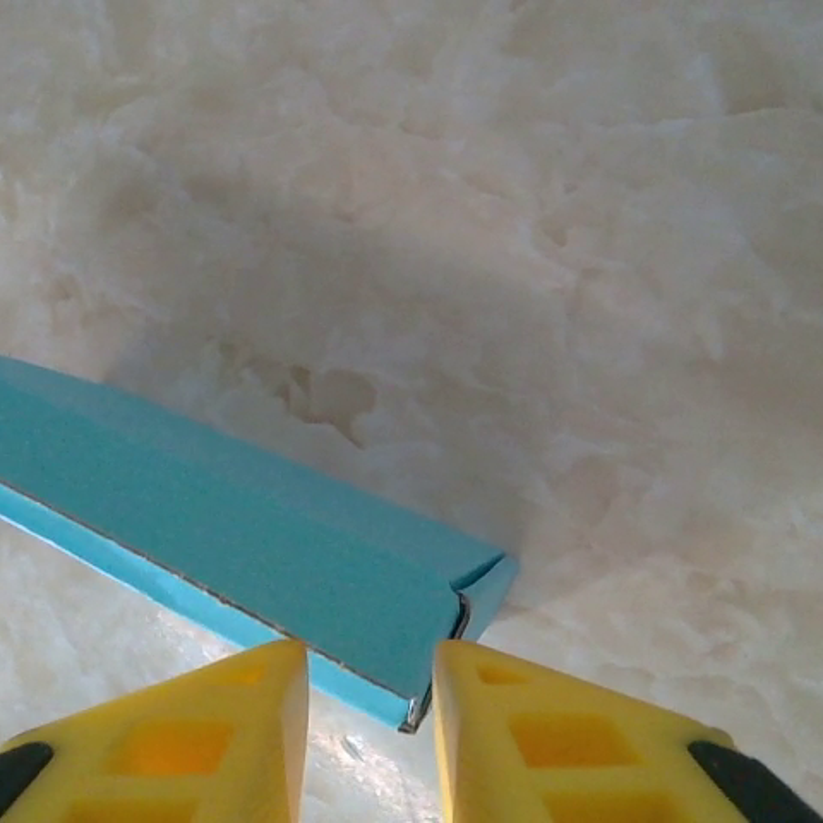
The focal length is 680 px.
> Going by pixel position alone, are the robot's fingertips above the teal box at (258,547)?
no
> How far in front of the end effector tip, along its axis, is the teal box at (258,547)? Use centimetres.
4.9 centimetres
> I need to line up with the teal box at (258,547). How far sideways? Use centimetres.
2.4 centimetres left
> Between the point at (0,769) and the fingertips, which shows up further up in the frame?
the fingertips
